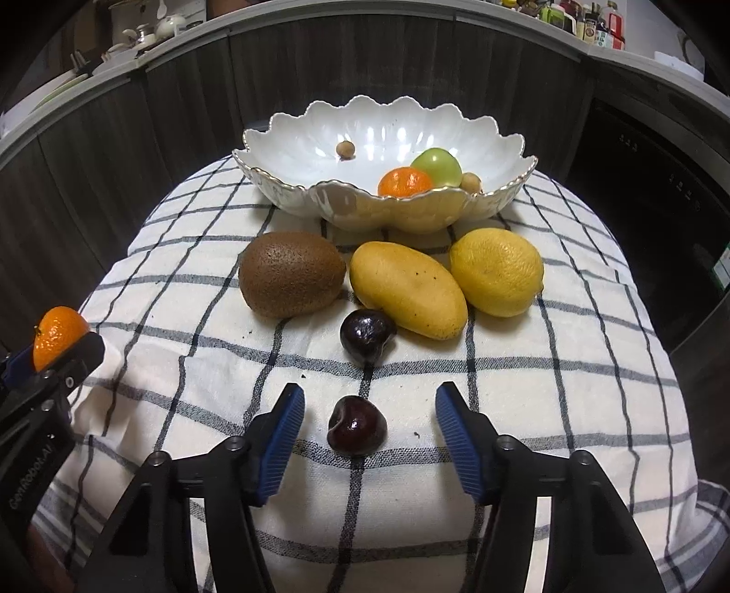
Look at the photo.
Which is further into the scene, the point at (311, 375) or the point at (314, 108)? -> The point at (314, 108) lies farther out.
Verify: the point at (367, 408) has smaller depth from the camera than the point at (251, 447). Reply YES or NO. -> NO
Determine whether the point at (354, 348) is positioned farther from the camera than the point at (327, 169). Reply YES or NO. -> NO
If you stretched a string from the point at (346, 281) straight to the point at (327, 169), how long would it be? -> That's roughly 17.3 centimeters.
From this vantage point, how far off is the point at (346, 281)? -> I'd estimate 19.2 centimeters.
